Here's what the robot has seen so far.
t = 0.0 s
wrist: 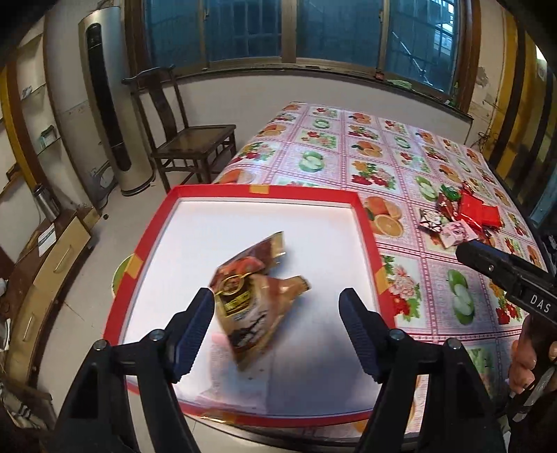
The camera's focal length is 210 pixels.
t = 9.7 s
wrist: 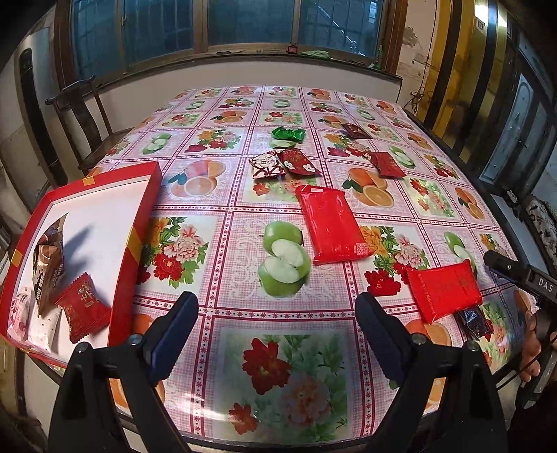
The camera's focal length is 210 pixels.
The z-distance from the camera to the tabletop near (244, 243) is 8.3 inches.
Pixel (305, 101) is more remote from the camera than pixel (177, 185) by 10.8 inches.
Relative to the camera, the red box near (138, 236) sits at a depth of 7.1 inches.
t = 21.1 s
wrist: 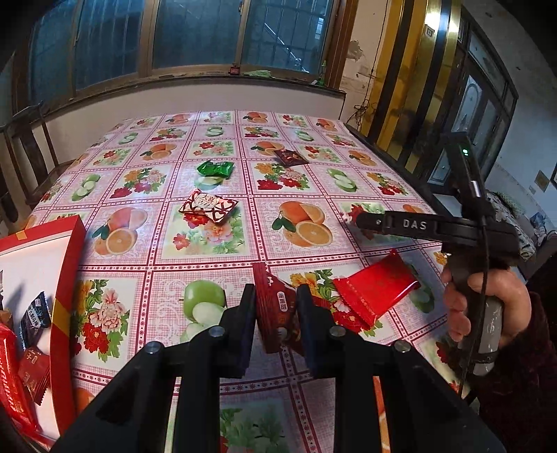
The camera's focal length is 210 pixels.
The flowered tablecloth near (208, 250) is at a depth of 8.8 inches.
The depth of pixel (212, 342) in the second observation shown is 5.7 inches.
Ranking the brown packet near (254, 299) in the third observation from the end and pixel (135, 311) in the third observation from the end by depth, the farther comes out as pixel (135, 311) in the third observation from the end.
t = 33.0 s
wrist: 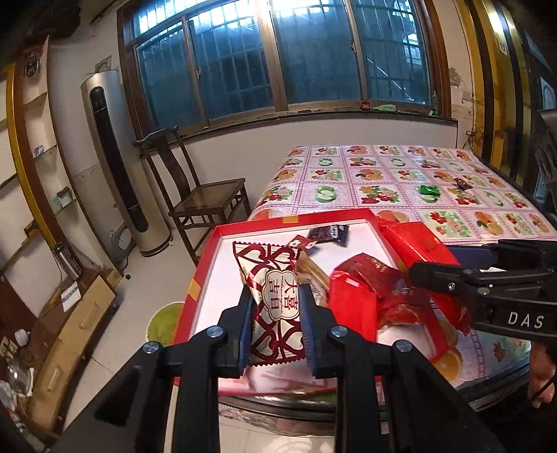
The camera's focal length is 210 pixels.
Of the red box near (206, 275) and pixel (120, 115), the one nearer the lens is the red box near (206, 275).
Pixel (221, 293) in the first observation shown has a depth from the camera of 6.4 inches.
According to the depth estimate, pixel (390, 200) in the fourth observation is 16.3 inches from the camera.
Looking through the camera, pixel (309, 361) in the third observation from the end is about 5.4 inches away.
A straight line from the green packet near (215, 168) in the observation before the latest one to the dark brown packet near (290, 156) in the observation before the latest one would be 6.0 inches long.
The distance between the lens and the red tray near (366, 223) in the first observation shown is 9.5 inches.
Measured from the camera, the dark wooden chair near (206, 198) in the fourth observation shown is 52.0 inches away.
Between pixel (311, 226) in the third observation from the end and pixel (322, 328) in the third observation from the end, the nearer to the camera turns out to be pixel (322, 328) in the third observation from the end.
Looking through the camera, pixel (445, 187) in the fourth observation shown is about 16.5 inches away.
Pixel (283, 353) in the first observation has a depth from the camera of 6.5 inches.
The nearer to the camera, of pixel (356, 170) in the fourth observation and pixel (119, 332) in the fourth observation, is pixel (356, 170) in the fourth observation.
